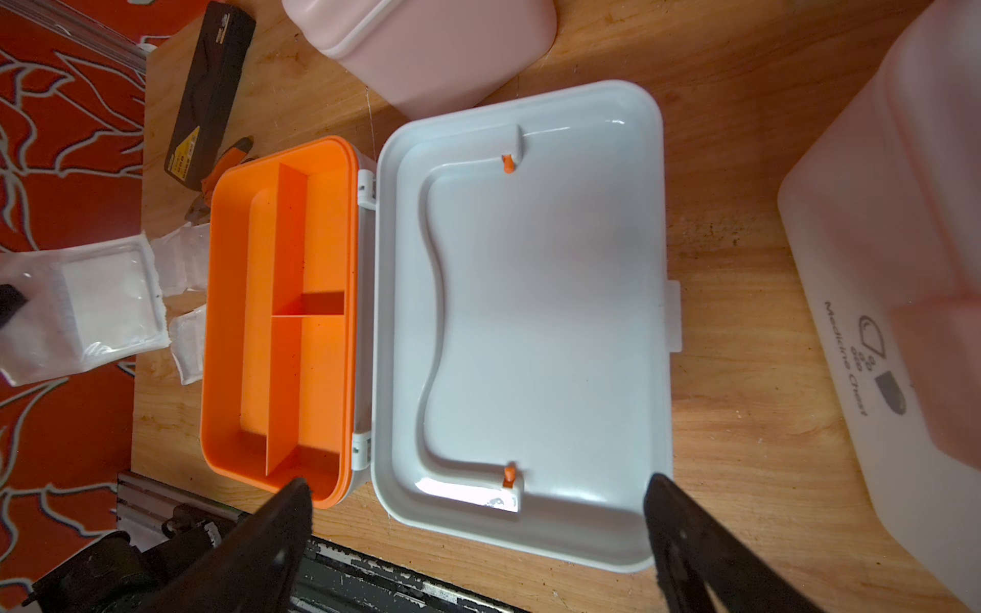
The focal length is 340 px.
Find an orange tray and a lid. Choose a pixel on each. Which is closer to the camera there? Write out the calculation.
Orange tray: at (281, 337), depth ≈ 24.9 cm
Lid: at (529, 301), depth ≈ 20.1 cm
Compare the depths: 20.1 < 24.9
Closer: lid
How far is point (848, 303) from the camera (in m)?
0.162
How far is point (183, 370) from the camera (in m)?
0.515
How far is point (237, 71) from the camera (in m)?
0.507
